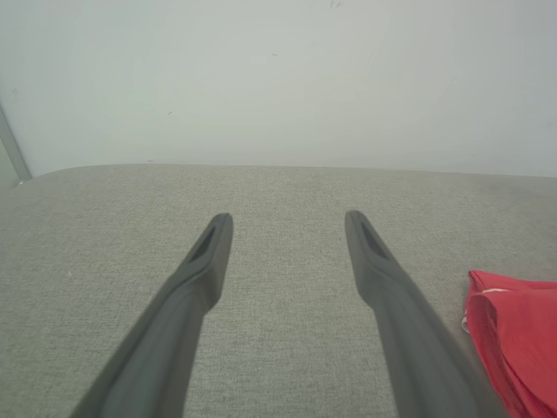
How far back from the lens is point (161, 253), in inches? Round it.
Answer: 11 in
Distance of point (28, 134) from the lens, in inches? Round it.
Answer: 25 in
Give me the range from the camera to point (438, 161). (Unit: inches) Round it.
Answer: 26 in
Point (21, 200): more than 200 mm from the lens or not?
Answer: Yes
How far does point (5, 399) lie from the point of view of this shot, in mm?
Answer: 176 mm
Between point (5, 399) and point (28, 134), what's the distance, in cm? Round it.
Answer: 64 cm
